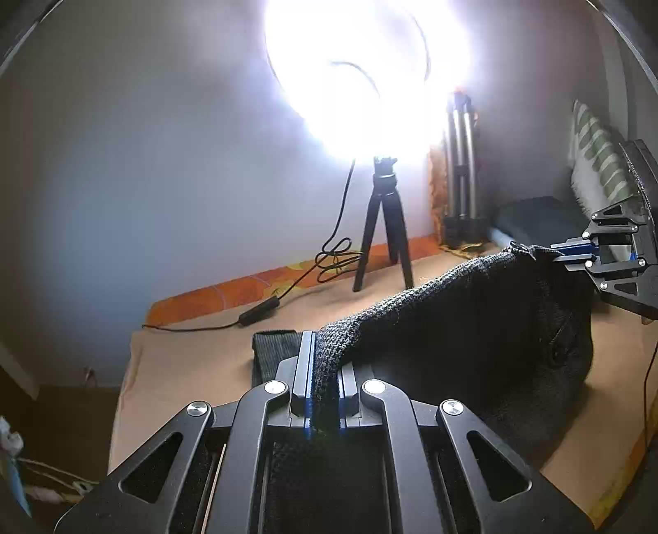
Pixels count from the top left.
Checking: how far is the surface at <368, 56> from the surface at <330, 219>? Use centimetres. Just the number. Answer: 29.2
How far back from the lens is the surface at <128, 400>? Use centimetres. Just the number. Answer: 25.7
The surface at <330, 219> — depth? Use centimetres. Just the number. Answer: 44.1
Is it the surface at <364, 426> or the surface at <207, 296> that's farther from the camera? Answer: surface at <207, 296>
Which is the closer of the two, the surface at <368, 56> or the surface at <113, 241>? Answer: surface at <368, 56>
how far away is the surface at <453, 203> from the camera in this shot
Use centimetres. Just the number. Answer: 40.0
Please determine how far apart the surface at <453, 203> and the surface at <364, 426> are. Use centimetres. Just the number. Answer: 43.6
